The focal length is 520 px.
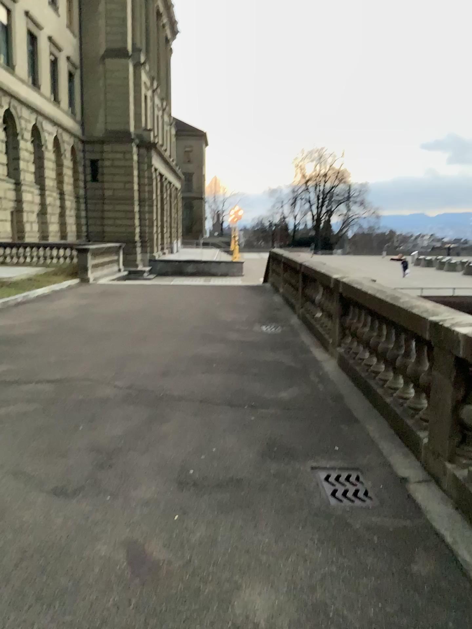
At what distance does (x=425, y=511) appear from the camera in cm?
310

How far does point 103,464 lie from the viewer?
344 cm

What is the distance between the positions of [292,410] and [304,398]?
1.18ft

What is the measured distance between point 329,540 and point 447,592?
0.61 metres

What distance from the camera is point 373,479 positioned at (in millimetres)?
3500

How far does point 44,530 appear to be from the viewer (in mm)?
2674

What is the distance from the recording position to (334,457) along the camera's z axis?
3814 mm

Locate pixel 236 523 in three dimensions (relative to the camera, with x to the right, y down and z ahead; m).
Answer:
(0.01, 1.19, 2.88)

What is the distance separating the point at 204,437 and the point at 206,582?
1.64 metres

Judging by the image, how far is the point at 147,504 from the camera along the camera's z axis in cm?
301

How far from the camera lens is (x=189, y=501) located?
10.1 ft

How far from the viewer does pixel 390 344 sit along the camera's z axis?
4590 mm

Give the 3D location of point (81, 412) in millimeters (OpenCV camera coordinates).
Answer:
(-1267, 866, 4309)

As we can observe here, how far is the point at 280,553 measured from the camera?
2.64 metres

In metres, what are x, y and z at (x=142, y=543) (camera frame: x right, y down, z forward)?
(-0.47, 1.19, 2.64)

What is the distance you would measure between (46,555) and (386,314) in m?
3.30

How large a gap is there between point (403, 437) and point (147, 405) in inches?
84.3
